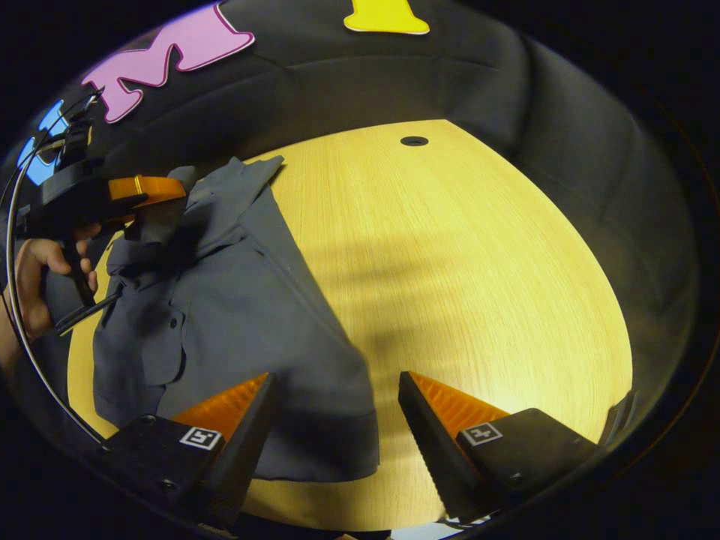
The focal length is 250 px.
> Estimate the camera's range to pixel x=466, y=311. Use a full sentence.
The depth at pixel x=466, y=311 is 200 mm.
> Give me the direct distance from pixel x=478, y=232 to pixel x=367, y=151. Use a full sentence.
The distance separating pixel x=478, y=232 and pixel x=367, y=151 is roughly 292 mm.
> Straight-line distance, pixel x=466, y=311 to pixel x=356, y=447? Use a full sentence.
From pixel x=466, y=311 to pixel x=356, y=447 it is 161 mm.
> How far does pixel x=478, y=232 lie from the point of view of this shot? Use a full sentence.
The z-distance from the camera to pixel x=478, y=232 is 252 mm.
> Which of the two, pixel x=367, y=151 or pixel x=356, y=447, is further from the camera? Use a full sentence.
Out of pixel x=367, y=151 and pixel x=356, y=447, the one further from the camera is pixel x=367, y=151.
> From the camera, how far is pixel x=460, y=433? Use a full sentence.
The range from the camera to pixel x=460, y=433 is 67 mm.
